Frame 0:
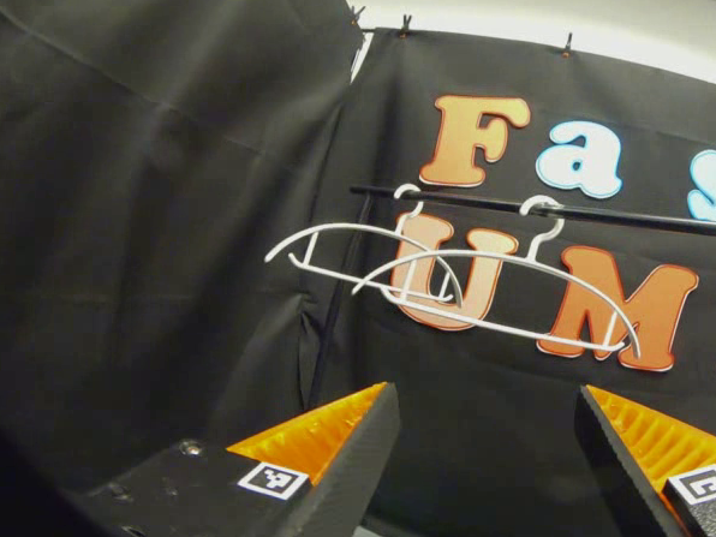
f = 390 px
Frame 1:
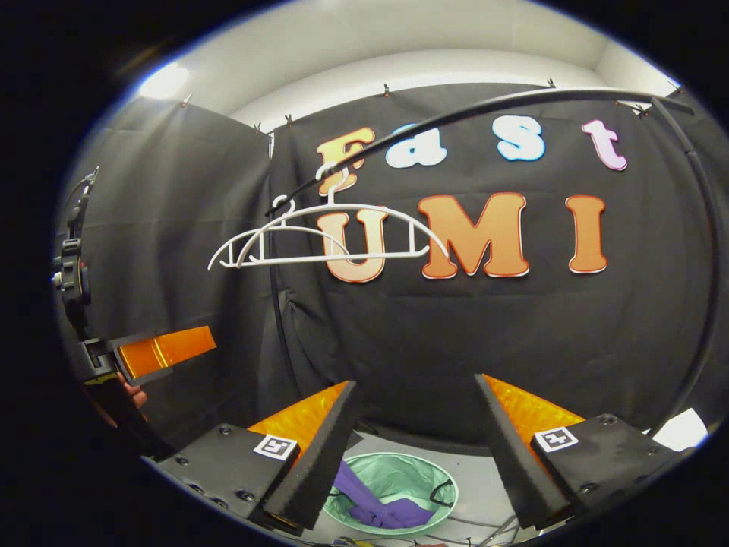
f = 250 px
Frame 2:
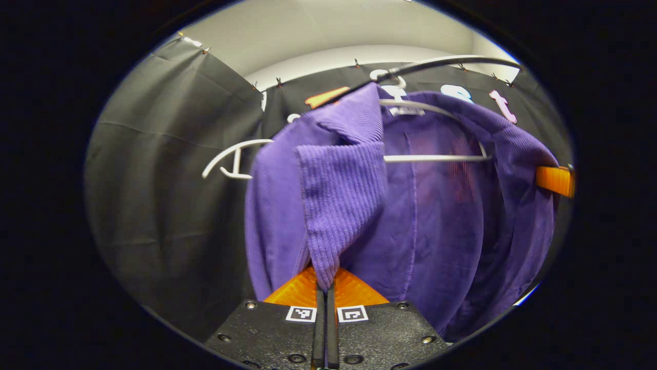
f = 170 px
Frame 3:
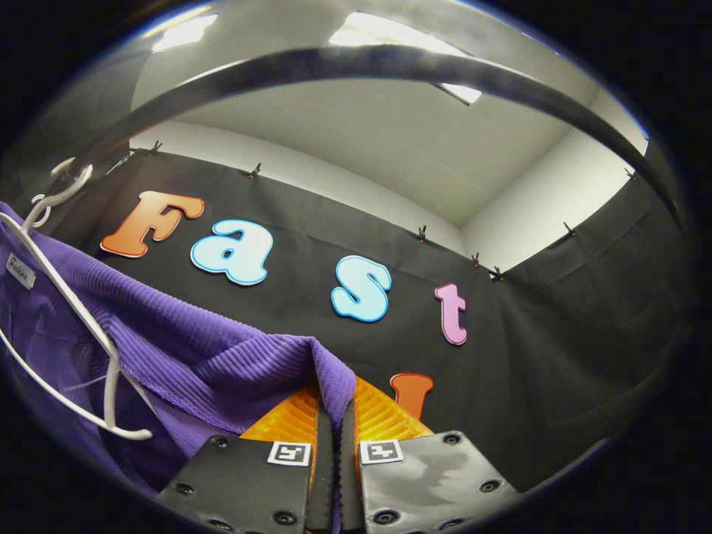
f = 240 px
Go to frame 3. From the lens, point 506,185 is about 94.0cm away.
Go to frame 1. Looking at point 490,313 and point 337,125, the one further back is point 337,125.
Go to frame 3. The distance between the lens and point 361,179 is 96.1cm.
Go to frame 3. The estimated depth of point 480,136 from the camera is 74.5cm.
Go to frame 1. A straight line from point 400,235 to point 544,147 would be 70.5cm long.
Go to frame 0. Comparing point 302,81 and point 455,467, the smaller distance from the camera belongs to point 302,81.
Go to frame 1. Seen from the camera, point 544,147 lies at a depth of 60.0cm.
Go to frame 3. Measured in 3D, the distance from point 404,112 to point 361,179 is 38.7cm.
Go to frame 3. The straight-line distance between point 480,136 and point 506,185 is 33.8cm.
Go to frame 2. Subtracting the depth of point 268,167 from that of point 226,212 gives 42.7cm.
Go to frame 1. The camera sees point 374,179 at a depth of 91.6cm.
